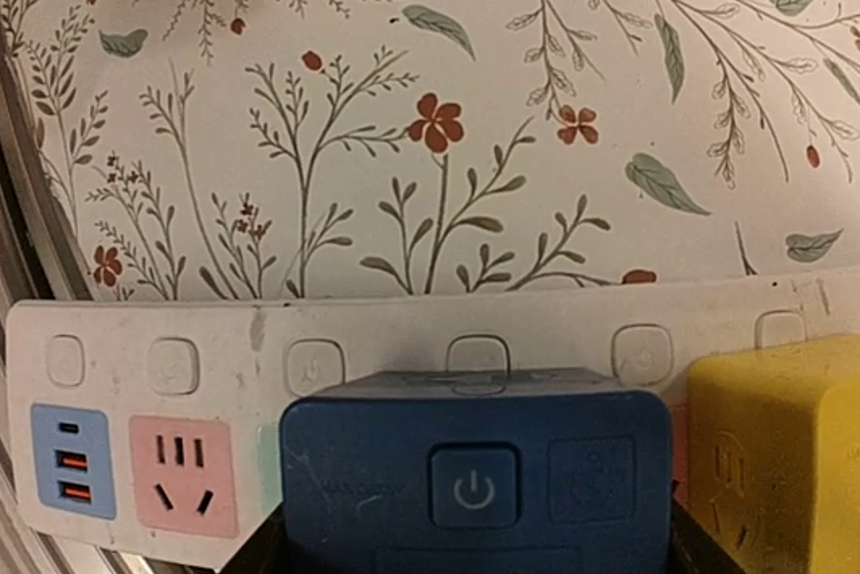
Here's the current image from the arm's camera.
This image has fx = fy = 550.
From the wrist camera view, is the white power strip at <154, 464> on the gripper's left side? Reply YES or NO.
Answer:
YES.
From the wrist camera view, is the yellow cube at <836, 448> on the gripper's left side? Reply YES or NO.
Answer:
NO.
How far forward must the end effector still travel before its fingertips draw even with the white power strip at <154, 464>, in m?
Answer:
Approximately 0.03 m.
